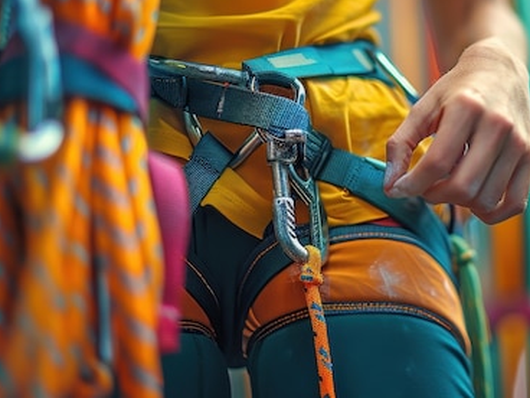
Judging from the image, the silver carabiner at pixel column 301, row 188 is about 0.10 meters long.
